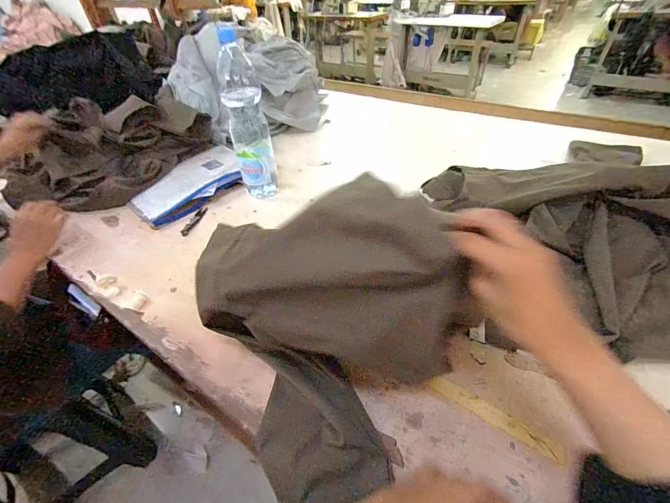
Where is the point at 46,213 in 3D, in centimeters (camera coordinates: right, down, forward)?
(-58.2, -7.7, 63.1)

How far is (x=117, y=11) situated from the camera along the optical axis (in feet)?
6.80

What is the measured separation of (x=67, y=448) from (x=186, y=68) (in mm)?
1212

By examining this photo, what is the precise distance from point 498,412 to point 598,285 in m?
0.27

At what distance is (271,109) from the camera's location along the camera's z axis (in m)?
0.99

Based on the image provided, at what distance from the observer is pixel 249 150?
68.6cm

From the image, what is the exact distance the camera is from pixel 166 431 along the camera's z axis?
41.44 inches

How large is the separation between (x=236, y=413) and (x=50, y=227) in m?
0.57

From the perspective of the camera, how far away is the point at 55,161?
30.97 inches

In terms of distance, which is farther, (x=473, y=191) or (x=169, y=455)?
(x=169, y=455)

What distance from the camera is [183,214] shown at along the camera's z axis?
2.375 ft

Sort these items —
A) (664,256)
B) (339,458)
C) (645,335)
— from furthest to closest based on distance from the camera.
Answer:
(664,256), (645,335), (339,458)

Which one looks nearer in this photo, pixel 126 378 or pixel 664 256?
pixel 664 256

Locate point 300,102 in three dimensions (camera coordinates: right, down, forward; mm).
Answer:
(-116, -499, 1050)

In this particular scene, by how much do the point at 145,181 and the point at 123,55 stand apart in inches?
22.47

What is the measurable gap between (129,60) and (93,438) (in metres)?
1.24

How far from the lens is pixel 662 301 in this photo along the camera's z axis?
455 mm

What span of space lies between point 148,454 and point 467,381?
1078mm

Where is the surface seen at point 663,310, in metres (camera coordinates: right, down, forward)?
(0.467, 0.084, 0.446)

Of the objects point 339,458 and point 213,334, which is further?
point 213,334

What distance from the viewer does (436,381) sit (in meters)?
0.42

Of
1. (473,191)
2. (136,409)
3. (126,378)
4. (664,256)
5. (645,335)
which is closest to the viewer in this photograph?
(645,335)

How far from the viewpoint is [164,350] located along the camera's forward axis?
0.48 metres
